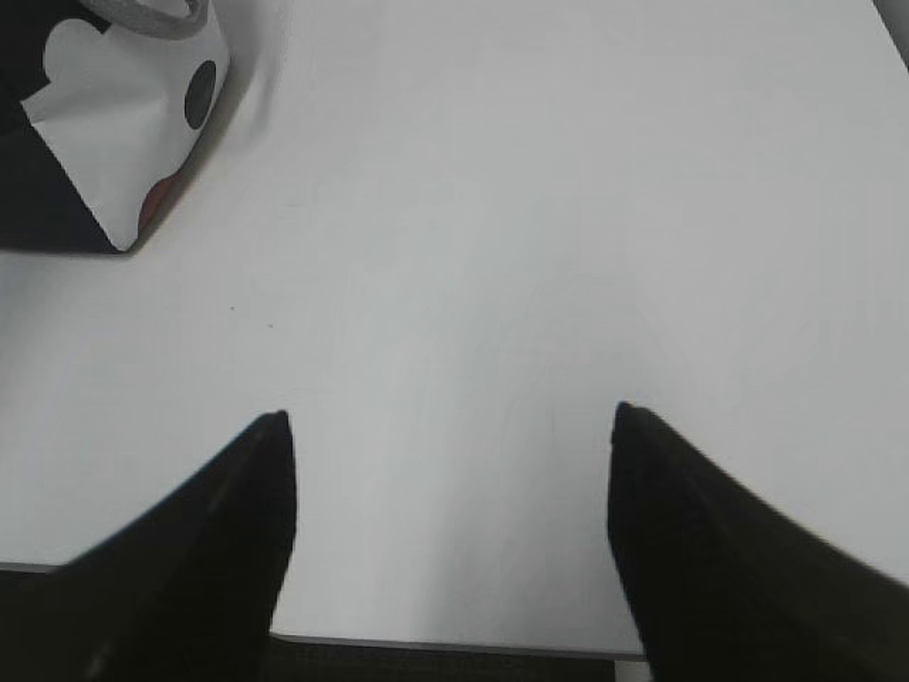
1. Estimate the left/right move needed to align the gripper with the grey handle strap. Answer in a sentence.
The TCP must translate sideways to align with the grey handle strap, by 155 millimetres left.
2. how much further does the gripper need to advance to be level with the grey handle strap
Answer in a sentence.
Looking down the gripper's axis, the fingertips are behind the grey handle strap by 315 millimetres.
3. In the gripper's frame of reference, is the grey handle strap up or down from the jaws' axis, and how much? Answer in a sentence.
In the eye-in-hand camera, the up/down gap between the gripper's aim and the grey handle strap is 58 millimetres up.
